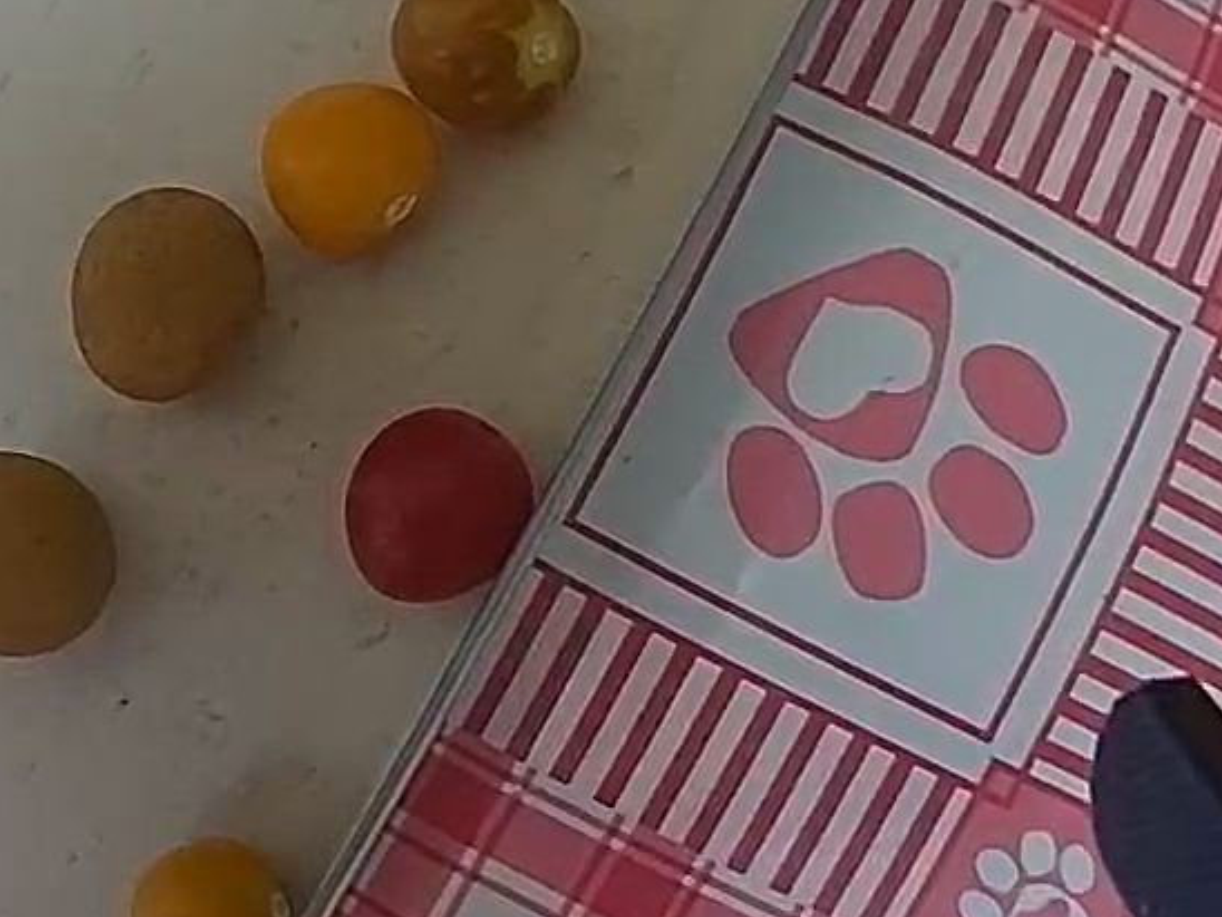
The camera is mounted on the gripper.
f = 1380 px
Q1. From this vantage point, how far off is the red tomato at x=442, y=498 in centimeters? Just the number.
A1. 15.8

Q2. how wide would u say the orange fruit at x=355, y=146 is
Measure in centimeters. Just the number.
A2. 2.2

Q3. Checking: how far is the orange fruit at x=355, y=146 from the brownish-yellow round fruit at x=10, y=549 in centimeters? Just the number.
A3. 6.5

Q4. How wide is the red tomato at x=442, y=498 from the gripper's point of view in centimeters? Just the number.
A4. 2.1

